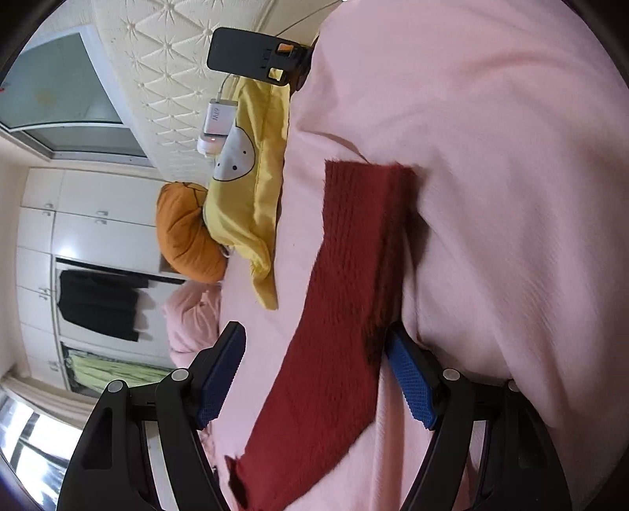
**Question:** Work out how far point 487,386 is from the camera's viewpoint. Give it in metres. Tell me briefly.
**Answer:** Measured from the camera, point 487,386 is 0.064 metres away.

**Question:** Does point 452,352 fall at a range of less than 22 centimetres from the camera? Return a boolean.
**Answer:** True

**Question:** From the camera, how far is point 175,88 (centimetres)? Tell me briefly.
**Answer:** The camera is separated from point 175,88 by 39.8 centimetres.

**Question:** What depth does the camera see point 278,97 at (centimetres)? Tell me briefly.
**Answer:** Seen from the camera, point 278,97 lies at a depth of 29.5 centimetres.

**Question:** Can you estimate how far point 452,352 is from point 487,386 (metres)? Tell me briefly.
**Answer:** distance from point 487,386 to point 452,352 is roughly 0.036 metres

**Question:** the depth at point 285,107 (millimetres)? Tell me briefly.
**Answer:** Point 285,107 is at a depth of 299 millimetres.

